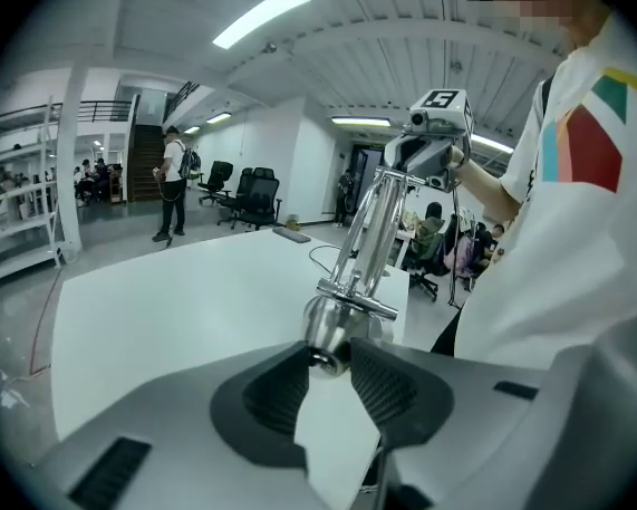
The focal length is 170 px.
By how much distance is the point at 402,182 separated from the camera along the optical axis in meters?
0.166

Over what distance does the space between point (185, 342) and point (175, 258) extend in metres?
0.287

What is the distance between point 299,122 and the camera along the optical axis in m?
2.951

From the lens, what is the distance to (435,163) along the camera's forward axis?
17.0 cm

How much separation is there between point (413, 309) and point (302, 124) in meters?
3.932

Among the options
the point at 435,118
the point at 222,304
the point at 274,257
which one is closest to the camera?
the point at 435,118

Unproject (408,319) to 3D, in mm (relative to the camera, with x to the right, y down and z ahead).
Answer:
(1011, 733, 1674)

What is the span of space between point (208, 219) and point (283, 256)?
3664mm

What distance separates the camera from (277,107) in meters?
3.052

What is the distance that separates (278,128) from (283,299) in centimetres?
414.9

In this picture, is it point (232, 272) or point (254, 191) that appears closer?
point (232, 272)

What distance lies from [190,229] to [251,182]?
146.4cm

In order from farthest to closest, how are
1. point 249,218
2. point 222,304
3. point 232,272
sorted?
point 249,218 → point 232,272 → point 222,304

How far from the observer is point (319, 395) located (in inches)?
6.87

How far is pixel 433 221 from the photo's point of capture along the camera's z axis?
1985 millimetres

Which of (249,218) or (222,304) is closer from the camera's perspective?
(222,304)

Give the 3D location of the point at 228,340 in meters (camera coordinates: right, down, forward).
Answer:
(-0.138, 0.129, 0.223)

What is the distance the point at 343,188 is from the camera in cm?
451.7

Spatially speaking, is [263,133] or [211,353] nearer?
[211,353]

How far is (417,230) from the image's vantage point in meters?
2.031

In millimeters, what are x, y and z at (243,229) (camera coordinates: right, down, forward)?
(-1456, -500, 3143)

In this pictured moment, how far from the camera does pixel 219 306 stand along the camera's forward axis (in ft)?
0.929

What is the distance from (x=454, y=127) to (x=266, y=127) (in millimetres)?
4443
